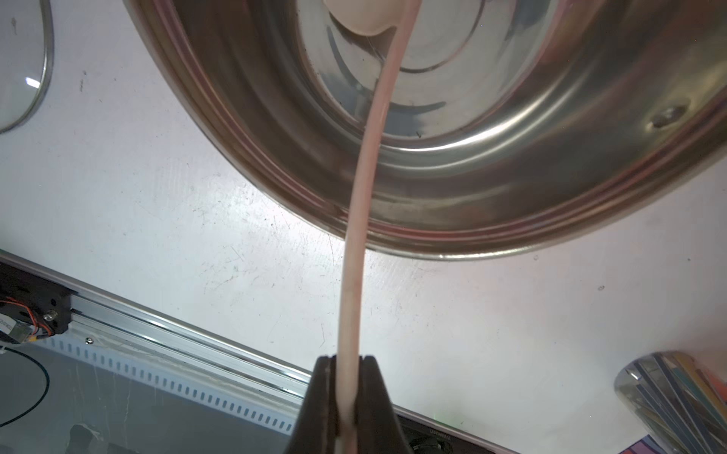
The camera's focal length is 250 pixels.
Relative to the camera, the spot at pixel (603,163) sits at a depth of 121 mm.
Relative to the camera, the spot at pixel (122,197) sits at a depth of 257 mm.
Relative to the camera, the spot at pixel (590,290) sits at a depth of 257 mm.
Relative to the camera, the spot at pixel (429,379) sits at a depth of 319 mm.
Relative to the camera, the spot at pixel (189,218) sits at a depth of 261 mm.
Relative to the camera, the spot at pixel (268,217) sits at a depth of 254 mm.
